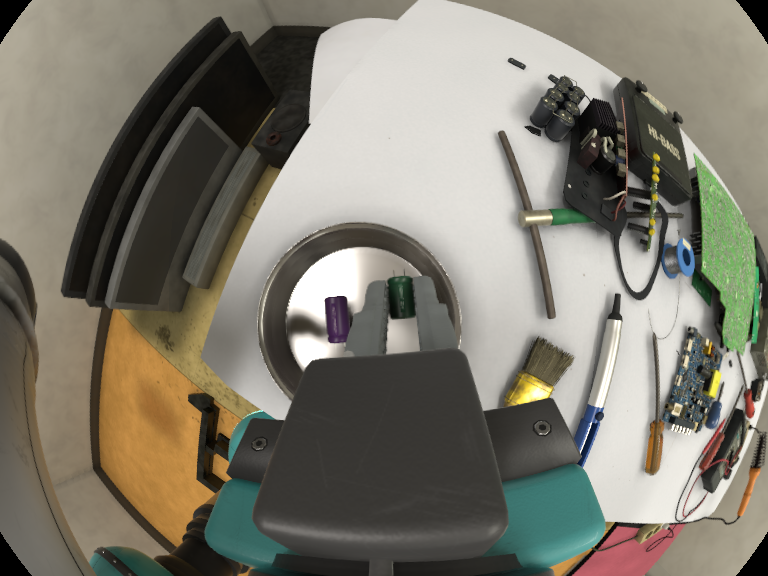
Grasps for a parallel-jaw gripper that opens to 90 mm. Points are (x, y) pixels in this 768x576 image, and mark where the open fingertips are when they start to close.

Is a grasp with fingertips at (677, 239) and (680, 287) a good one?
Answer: Yes

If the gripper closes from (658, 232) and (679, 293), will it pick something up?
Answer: Yes

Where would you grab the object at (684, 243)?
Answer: [[667, 233], [677, 286]]

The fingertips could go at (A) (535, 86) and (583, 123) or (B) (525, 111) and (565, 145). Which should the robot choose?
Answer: B

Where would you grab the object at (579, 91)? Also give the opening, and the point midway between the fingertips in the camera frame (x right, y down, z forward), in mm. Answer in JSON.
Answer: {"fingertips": [[523, 104], [573, 146]], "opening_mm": 72, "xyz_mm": [180, -178, 223]}

